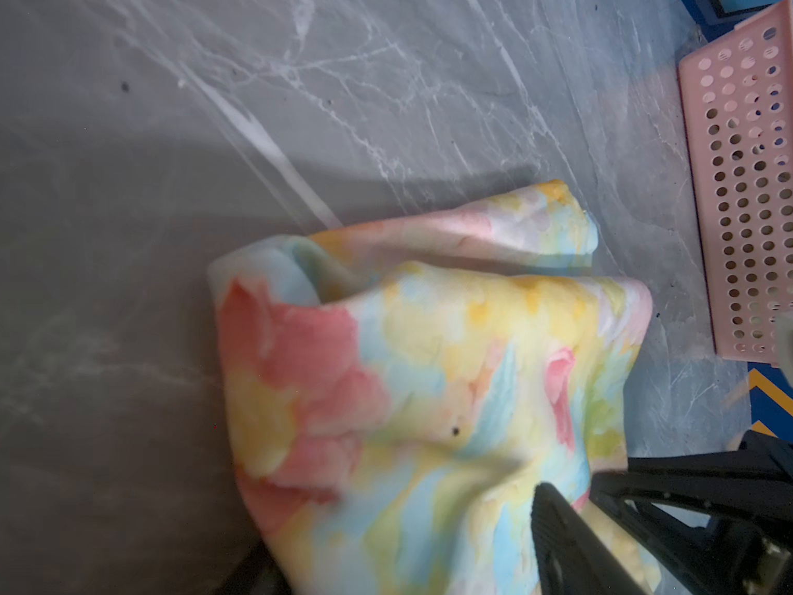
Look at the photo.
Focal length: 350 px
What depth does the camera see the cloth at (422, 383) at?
83 millimeters

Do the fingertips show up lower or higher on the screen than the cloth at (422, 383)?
Lower

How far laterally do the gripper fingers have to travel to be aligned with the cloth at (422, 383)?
Left 2 millimeters

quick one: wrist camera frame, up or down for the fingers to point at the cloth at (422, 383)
Up

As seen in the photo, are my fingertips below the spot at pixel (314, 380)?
Yes

